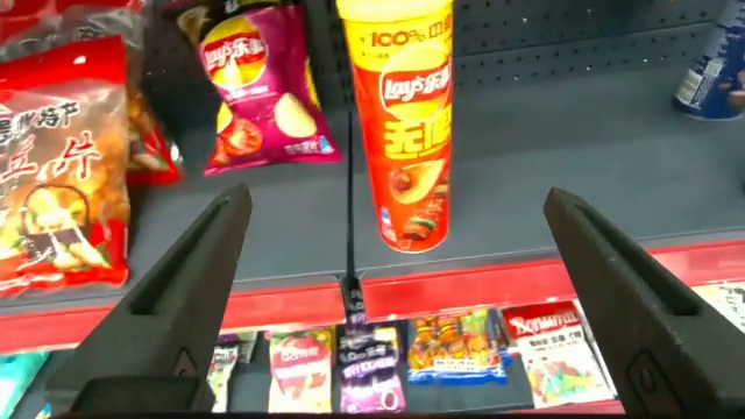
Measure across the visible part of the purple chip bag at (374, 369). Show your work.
True size ~ 9.7 cm
Endpoints: (340, 372), (395, 368)
Size in pixels = sqrt((395 - 340)**2 + (372 - 368)**2) = 55 px
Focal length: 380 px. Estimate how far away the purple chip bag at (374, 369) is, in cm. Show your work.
Depth = focal length * true size / size in pixels = 380 * 9.7 / 55 = 67.0 cm
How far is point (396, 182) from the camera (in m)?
0.284
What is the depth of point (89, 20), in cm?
42.2
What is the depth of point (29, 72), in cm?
39.9
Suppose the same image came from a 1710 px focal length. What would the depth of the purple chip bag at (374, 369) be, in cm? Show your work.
Depth = focal length * true size / size in pixels = 1710 * 9.7 / 55 = 301.6 cm
